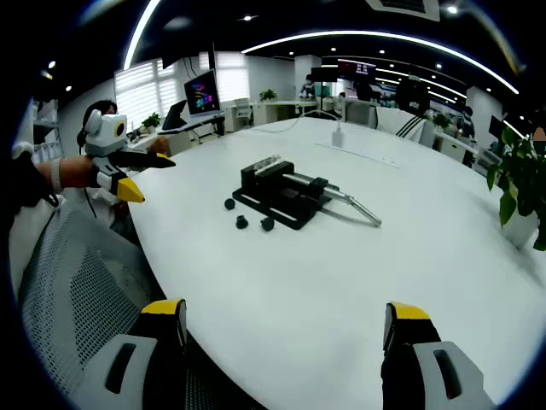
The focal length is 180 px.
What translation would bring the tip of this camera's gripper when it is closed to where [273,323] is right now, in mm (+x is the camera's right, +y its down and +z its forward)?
(-11, 36, 22)

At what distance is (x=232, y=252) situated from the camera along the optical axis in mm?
218

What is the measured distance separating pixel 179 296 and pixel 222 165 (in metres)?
0.371

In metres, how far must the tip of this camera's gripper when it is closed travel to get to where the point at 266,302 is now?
0.049

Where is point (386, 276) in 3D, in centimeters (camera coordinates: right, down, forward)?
(12.1, 6.8, 17.7)

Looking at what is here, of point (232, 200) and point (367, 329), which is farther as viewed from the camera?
point (232, 200)

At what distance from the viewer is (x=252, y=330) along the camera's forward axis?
14.1 centimetres

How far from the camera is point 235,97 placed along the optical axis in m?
3.979

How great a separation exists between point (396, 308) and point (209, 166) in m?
0.502

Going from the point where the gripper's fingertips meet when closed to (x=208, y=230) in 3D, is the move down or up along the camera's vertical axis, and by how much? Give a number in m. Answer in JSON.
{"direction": "up", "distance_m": 0.043}

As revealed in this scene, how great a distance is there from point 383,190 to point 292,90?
20.007 ft

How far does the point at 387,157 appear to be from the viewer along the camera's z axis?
490 millimetres

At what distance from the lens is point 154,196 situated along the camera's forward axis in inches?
13.84

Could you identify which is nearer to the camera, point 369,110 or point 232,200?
point 232,200

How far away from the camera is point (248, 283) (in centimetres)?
18.3

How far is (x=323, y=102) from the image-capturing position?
3571 millimetres

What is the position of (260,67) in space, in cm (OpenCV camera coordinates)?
(-59.6, -432.5, 390.5)

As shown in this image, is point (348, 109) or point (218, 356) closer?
point (218, 356)

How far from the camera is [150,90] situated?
249.2 centimetres

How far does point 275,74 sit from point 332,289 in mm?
6004

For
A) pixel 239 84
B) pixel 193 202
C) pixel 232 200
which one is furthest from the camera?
pixel 239 84

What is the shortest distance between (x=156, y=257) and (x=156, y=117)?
10.772 ft

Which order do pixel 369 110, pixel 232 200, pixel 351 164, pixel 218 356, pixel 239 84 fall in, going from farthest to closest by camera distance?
1. pixel 239 84
2. pixel 369 110
3. pixel 351 164
4. pixel 232 200
5. pixel 218 356

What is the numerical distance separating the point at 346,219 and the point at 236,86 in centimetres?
517.2

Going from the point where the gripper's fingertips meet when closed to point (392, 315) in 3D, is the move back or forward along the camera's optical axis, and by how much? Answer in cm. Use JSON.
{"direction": "back", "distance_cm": 4.8}

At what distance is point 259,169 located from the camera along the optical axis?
0.298 m

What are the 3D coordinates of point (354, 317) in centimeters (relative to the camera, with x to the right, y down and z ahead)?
(7.0, 9.6, 14.5)
